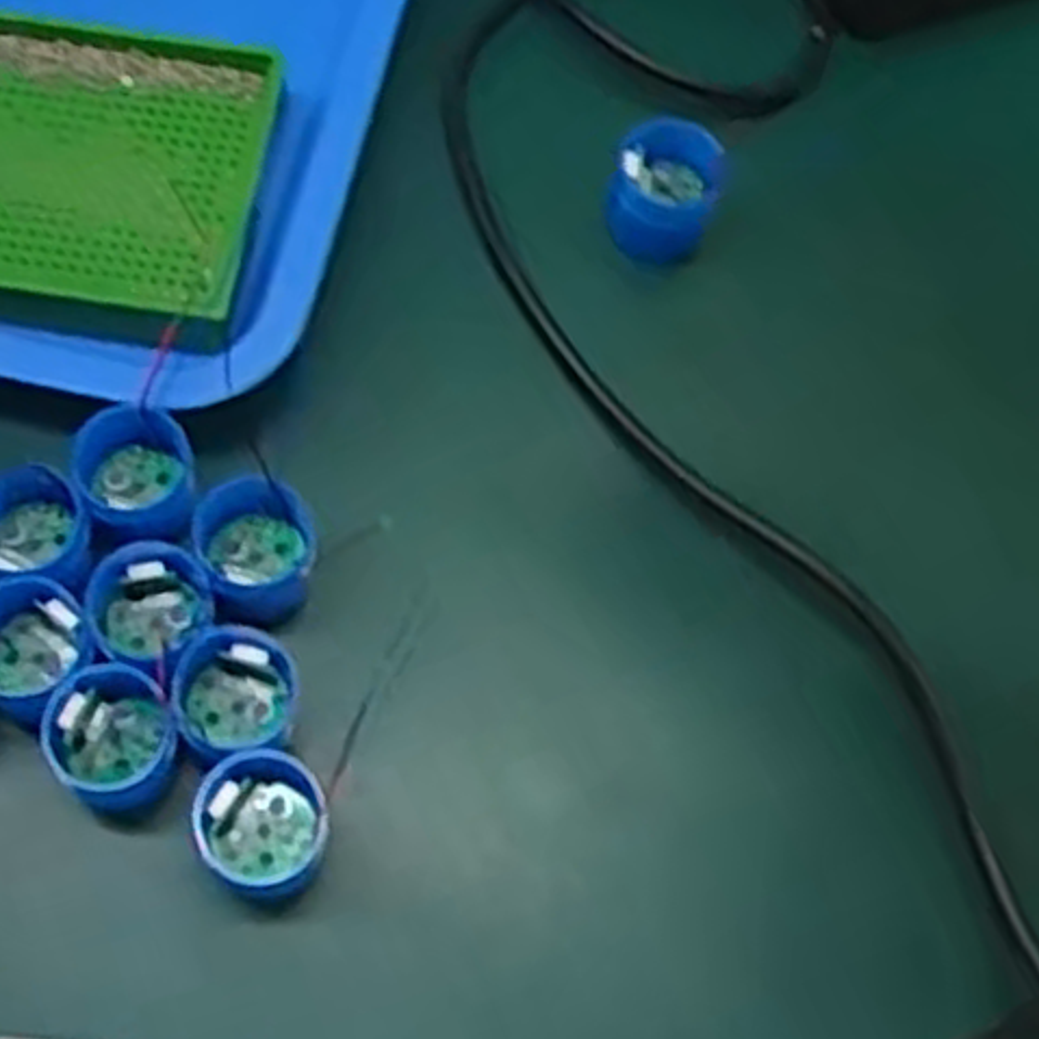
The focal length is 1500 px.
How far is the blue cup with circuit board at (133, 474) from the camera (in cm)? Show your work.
Edge pixels: (129, 404), (129, 542)
Physical span ≈ 3.5 cm
Span in the image = 542 − 404 = 138 px
Distance from the camera = focal length × physical span ÷ span in the image = 1500 × 3.5 ÷ 138 = 38.0 cm
